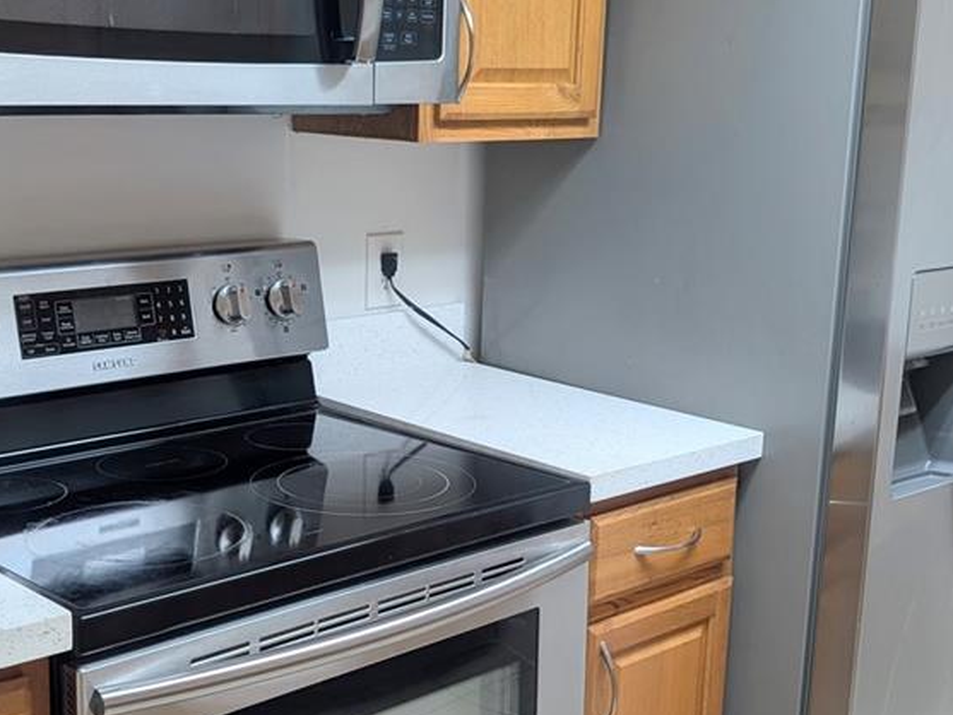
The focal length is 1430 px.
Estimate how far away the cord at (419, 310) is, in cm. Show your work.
Edges: (381, 251), (468, 360)
Real span ~ 24.5 cm
Apparent span = sqrt((468 - 381)**2 + (360 - 251)**2) = 139 px
Distance = focal length * real span / apparent span = 1430 * 24.5 / 139 = 252.1 cm
